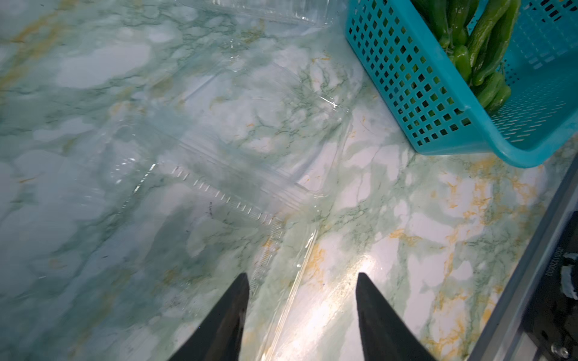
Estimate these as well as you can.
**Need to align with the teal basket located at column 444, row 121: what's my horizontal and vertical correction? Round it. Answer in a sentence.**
That's 14 cm right and 4 cm up.

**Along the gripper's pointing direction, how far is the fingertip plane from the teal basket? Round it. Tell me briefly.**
13 cm or so.

